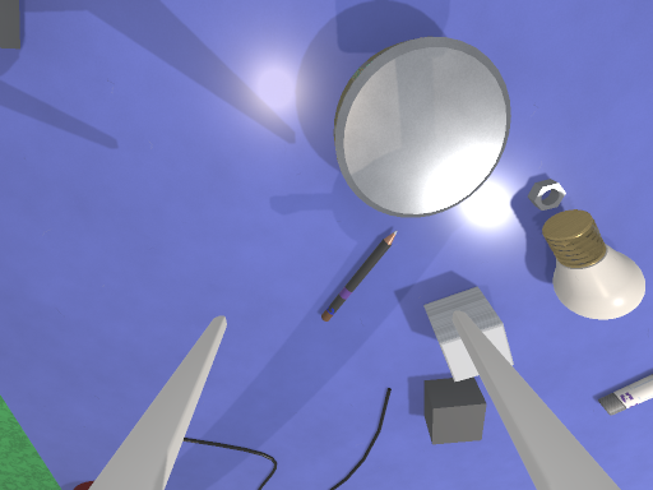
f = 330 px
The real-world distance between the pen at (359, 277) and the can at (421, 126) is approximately 11.1 cm.
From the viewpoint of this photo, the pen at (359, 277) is 23.1 cm away.
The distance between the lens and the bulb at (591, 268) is 19.3 cm.
